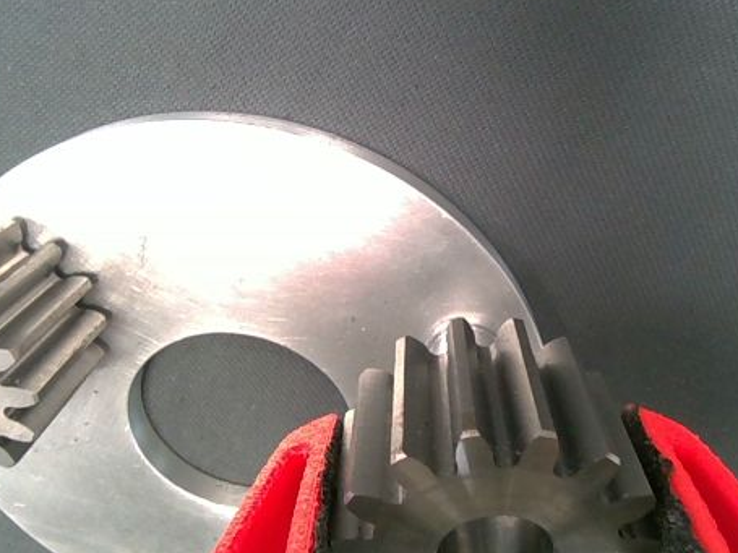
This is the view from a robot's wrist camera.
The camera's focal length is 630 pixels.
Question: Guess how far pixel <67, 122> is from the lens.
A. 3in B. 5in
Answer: B

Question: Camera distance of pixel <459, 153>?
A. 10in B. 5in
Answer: B

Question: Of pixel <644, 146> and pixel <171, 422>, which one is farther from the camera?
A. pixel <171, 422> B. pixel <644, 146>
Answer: A

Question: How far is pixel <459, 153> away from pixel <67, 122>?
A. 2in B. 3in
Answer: B

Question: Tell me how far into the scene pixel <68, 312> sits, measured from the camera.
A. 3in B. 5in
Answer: B

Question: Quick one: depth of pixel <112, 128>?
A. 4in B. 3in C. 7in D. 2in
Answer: A

